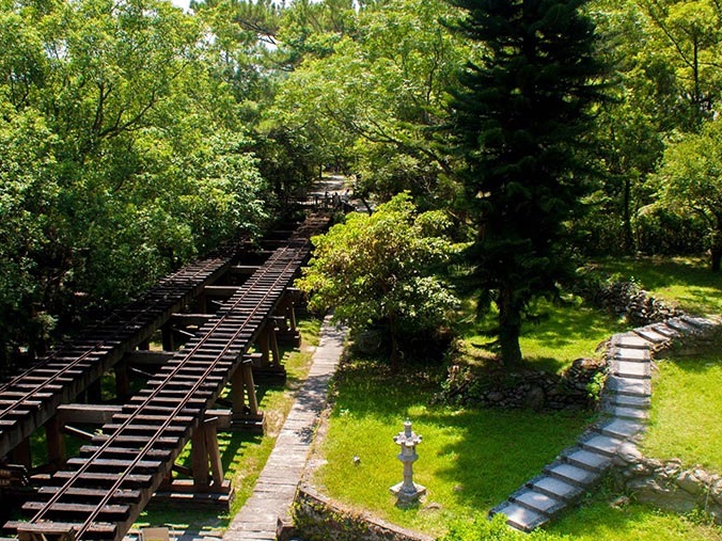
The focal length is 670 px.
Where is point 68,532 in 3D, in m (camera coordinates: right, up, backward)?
(-3.14, -2.83, -7.07)

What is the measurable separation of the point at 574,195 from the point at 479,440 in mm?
5451

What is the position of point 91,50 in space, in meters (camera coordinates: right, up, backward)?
(-6.85, 5.59, -16.98)

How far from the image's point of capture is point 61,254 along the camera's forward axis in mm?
17336

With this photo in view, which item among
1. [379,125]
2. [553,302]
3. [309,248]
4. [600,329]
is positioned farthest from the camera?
[309,248]

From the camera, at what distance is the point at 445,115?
1636cm

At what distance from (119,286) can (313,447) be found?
711cm

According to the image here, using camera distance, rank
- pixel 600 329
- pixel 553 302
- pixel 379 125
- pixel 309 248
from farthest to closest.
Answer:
pixel 309 248, pixel 379 125, pixel 600 329, pixel 553 302

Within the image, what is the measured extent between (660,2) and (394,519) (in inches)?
806

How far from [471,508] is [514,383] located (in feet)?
14.6

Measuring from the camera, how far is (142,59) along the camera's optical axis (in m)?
17.8

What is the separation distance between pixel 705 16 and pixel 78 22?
61.7 feet

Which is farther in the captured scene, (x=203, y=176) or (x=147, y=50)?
(x=203, y=176)

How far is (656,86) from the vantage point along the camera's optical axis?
21822mm

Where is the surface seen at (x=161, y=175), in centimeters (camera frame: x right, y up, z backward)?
(-547, 261, -1830)

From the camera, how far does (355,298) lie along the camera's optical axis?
54.2 feet

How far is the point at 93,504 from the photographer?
8.52 meters

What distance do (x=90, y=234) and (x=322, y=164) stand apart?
1696 cm

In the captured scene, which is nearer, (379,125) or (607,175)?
(607,175)

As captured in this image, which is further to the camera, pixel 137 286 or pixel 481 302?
pixel 137 286

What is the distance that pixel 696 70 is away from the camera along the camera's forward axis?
22.1m

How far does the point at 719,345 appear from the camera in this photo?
14562 millimetres

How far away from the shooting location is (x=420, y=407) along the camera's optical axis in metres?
15.4
